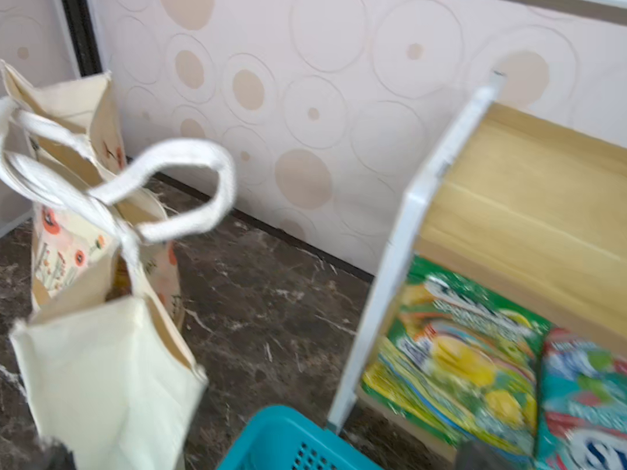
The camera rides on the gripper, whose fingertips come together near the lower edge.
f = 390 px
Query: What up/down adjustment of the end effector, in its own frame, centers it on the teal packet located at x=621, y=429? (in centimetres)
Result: 17.1 centimetres down.
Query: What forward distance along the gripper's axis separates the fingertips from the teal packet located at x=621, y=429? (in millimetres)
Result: About 144 millimetres.
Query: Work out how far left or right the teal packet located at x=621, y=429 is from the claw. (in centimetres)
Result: 27.9 centimetres right.
